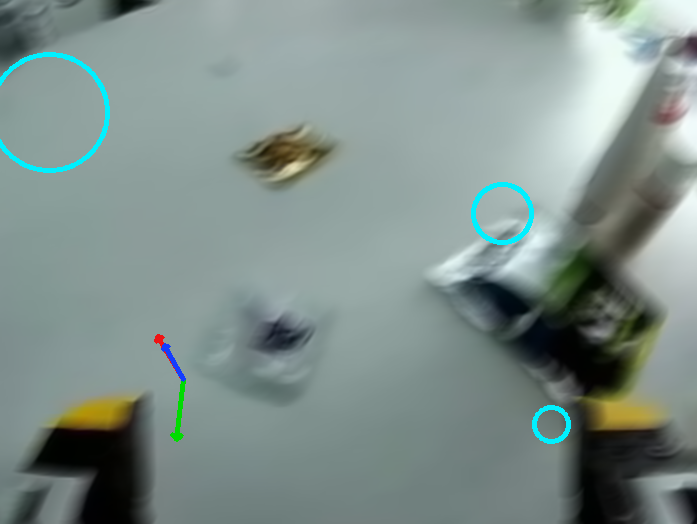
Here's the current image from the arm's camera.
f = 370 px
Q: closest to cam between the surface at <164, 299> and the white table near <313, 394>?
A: the white table near <313, 394>
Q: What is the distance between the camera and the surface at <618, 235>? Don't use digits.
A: twenty-three centimetres
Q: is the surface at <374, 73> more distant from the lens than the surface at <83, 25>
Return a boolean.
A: false
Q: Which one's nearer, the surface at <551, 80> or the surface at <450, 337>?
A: the surface at <450, 337>
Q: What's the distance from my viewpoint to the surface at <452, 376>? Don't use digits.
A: twenty centimetres
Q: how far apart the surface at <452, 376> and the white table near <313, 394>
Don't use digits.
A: eight centimetres
